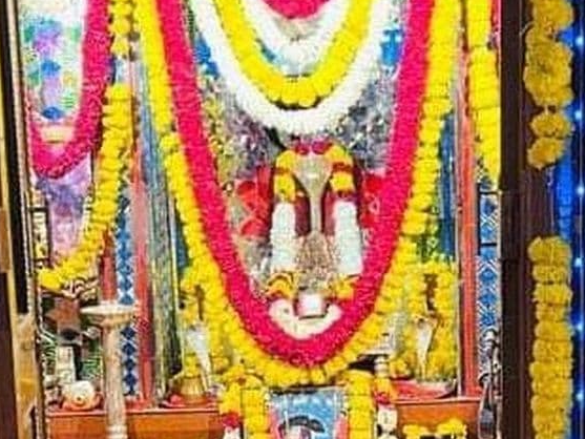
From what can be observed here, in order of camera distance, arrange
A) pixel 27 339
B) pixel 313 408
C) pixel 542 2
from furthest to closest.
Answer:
pixel 313 408 → pixel 27 339 → pixel 542 2

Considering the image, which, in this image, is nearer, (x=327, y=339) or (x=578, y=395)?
(x=578, y=395)

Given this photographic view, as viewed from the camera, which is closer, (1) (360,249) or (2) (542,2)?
(2) (542,2)

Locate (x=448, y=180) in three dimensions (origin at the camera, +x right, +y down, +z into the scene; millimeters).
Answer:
(572, -143, 4708)

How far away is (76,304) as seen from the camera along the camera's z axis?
4741 mm

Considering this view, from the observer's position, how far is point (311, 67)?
4618 millimetres

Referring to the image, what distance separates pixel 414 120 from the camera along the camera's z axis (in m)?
4.62

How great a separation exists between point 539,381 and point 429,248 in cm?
239

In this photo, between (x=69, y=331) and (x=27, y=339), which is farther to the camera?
(x=69, y=331)

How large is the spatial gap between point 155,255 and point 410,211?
0.95m

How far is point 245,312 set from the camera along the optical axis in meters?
4.63

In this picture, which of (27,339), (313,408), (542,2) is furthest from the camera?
(313,408)

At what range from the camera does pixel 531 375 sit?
2.40 meters

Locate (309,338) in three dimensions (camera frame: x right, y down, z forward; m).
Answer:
(0.06, 0.43, 4.62)

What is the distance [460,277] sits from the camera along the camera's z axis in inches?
186

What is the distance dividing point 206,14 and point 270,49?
0.26 m

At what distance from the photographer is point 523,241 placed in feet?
7.83

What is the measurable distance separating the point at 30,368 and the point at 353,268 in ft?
6.88

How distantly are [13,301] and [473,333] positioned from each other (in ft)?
8.25

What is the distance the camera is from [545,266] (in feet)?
7.70

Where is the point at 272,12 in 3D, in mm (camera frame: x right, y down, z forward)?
(-72, -737, 4593)

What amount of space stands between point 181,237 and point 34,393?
77.9 inches

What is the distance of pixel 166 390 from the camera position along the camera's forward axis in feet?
15.8
